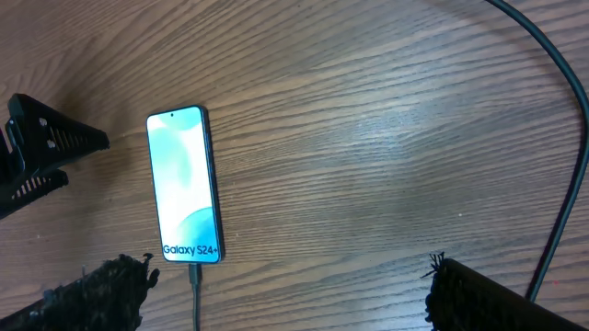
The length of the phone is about 0.15 metres.
